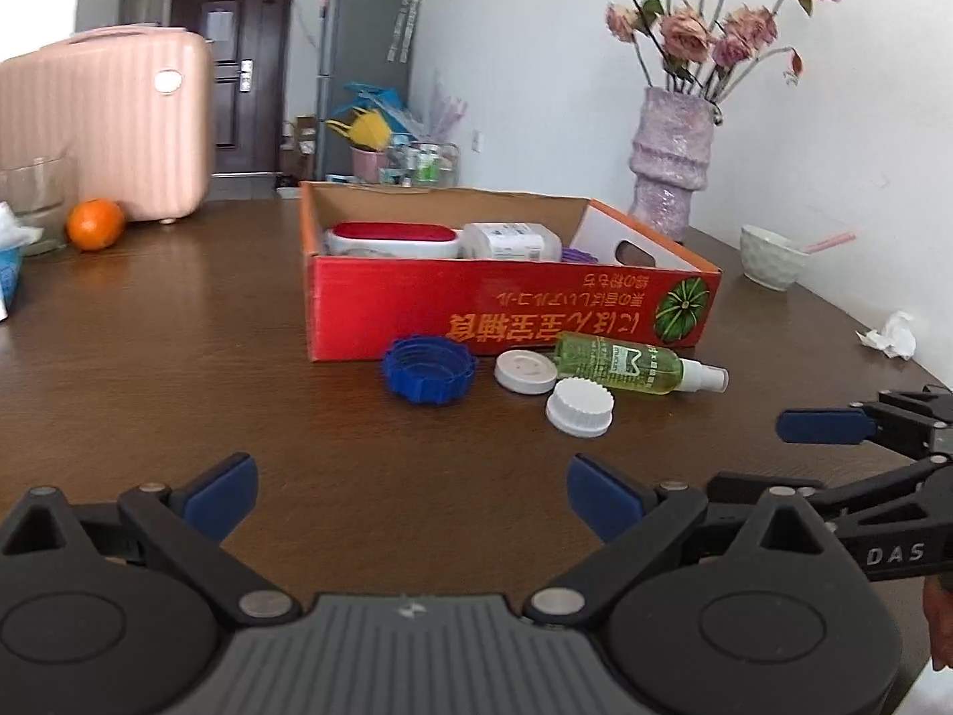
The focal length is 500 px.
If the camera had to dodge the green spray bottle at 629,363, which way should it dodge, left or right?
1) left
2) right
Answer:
1)
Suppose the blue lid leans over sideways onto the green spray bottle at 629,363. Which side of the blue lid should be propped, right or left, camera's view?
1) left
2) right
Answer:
2)
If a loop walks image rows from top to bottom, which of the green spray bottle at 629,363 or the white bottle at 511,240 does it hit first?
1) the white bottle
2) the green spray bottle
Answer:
1)
